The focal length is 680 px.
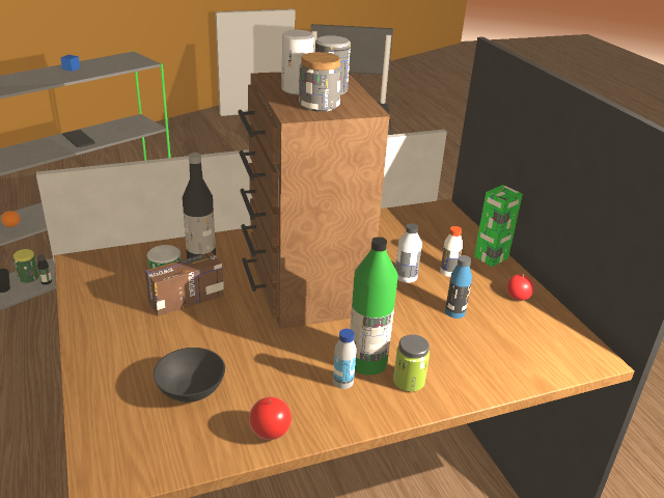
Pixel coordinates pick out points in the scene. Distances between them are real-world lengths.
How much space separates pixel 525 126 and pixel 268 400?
1.002 m

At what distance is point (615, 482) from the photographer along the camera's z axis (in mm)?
2137

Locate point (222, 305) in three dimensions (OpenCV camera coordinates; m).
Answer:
(-0.264, 0.137, 1.636)

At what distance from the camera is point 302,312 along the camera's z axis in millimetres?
1565

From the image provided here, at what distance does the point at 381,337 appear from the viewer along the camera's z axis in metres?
1.403

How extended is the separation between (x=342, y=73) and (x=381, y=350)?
23.19 inches

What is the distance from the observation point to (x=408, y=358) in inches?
53.89

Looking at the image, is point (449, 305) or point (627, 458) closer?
point (449, 305)

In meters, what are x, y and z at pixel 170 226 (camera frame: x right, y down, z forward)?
(-0.469, -0.065, 1.969)

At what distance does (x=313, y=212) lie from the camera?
4.694 feet

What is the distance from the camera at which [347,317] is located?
161.4 centimetres

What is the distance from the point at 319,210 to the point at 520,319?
588 mm

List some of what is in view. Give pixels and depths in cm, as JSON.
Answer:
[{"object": "can", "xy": [163, 255], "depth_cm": 174.6}, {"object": "jar", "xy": [320, 81], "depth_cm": 133.0}, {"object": "box", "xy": [185, 283], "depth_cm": 158.8}, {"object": "bottle", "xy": [374, 308], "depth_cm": 135.8}]

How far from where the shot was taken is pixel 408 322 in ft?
5.301

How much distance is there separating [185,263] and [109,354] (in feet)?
0.910

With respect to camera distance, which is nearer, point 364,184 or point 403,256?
point 364,184

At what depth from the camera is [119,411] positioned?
133.1 cm

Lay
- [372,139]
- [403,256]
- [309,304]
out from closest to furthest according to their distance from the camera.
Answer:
[372,139]
[309,304]
[403,256]
